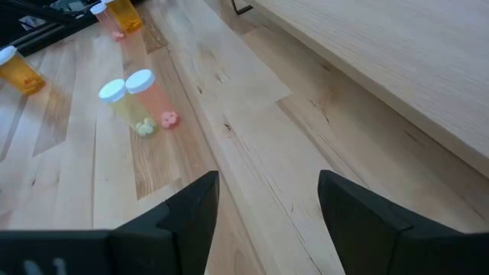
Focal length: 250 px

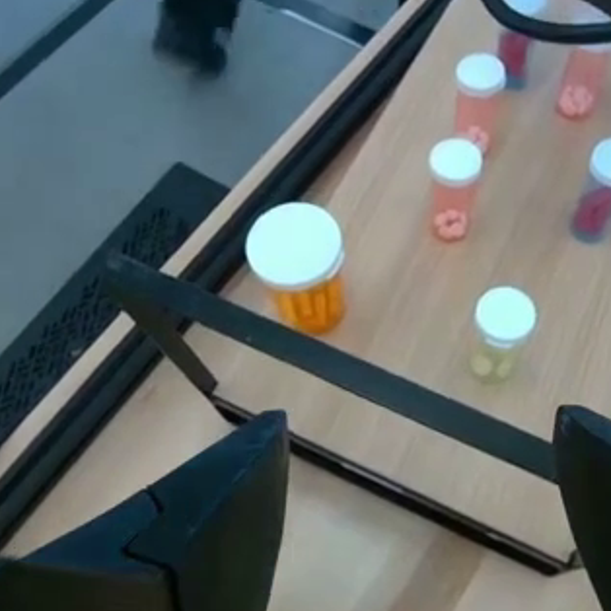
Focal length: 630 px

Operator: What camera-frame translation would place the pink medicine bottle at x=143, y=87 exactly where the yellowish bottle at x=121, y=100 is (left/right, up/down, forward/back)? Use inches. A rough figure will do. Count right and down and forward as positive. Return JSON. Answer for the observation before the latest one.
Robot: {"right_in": -1, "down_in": 0, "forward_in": 0}
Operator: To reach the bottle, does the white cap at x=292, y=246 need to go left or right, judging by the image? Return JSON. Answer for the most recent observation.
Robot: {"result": "right"}
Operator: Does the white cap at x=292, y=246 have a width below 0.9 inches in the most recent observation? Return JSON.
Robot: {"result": false}
